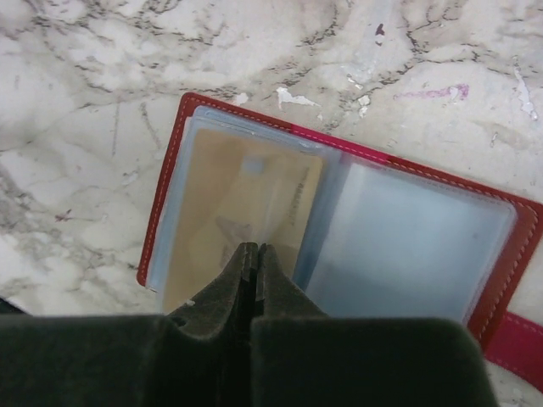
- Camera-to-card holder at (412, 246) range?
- 13.9 centimeters
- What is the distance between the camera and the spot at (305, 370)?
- 3.0 centimeters
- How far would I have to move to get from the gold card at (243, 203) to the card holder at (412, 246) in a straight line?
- 6.9 centimeters
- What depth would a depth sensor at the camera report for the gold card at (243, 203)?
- 15.4 centimeters
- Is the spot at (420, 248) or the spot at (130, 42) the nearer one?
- the spot at (420, 248)
